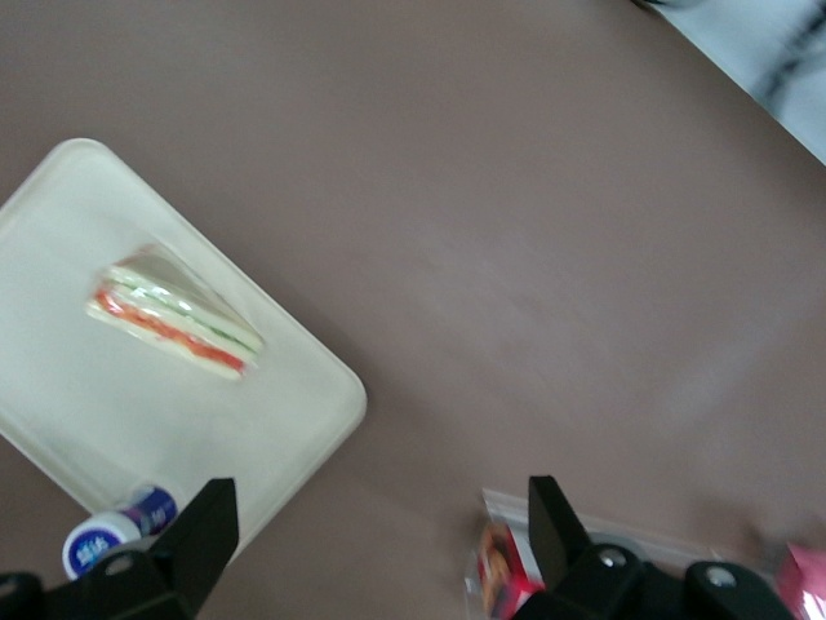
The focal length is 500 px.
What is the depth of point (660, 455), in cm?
47.8
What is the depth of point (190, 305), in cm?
43.7
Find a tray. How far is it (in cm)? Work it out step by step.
Position in the image: (107, 412)
Edge pixels: (40, 467), (228, 261)
Size in the image = √((228 − 40)² + (467 − 261)²) = 279 px
True size ≈ 27.0 cm
Distance from the camera = focal length × true size ÷ size in the image = 500 × 27.0 ÷ 279 = 48.4 cm
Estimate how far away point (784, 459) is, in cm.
47.9
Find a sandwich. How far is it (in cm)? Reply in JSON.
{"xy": [150, 296], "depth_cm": 41.8}
